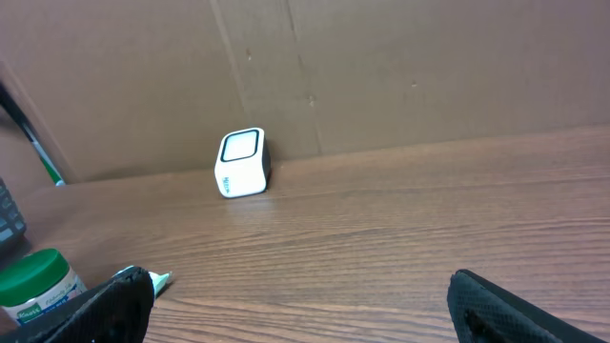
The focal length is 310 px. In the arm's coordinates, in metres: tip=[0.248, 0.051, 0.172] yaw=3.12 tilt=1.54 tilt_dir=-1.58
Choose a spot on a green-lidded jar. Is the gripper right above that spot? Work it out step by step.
Green-lidded jar: at (41, 282)
Going straight down, the gripper lands: below the image
Offset right in the image ≈ -0.316 m
Offset up in the image ≈ 0.168 m
Image right, in the arm's axes = (cos(yaw), sin(yaw)) = (cos(3.12), sin(3.12)) = (-1.000, 0.022)
Image up, in the arm's axes = (-sin(yaw), cos(yaw)) = (-0.022, -1.000)
Move = offset right × image right + offset up × image up = -0.316 × (-1.000, 0.022) + 0.168 × (-0.022, -1.000) = (0.312, -0.175) m
Goal = tip + move = (0.248, 0.051) + (0.312, -0.175) = (0.560, -0.124) m
Length of the move = √(0.312² + (-0.175)²) = 0.358 m
Lined up (within 0.02 m)? 0.358 ≥ 0.02, so no
